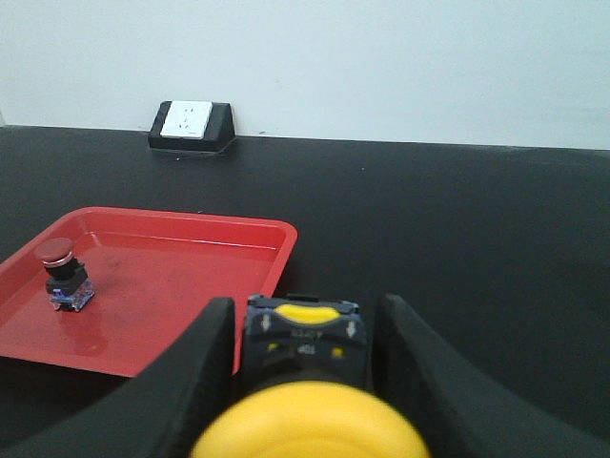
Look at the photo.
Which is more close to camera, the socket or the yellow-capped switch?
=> The yellow-capped switch is closer.
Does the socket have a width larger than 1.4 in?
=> Yes
